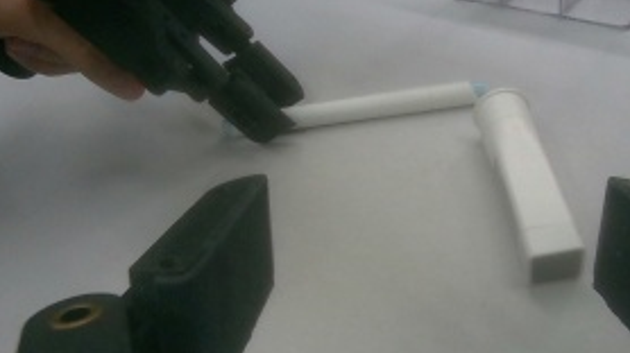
Q: To pick up the white tube located at (551, 245), how wide is it across? Measure in centimeters. Round it. Answer in JSON.
A: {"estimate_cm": 2}
Q: How far away does the white tube located at (551, 245) sit from the point where this was shot? Measure in centimeters. Round it. Answer in JSON.
A: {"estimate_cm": 17}
